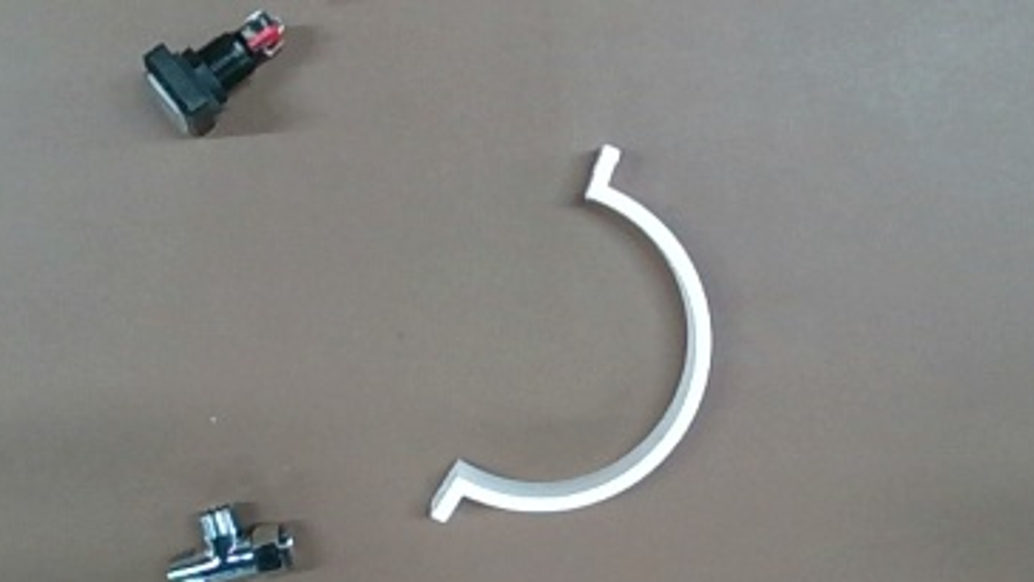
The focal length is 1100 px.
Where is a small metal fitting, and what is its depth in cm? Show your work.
Position in the image: (228, 552)
Edges: (180, 554), (288, 530)
Size in the image = sqrt((288 - 180)^2 + (554 - 530)^2) = 111 px
Real size ≈ 5.6 cm
Depth = focal length * real size / size in the image = 1100 * 5.6 / 111 = 55.5 cm
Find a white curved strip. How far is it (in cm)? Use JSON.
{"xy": [518, 495], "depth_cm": 53.3}
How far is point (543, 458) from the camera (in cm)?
54.2
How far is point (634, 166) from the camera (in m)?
0.529
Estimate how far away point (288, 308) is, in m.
0.533
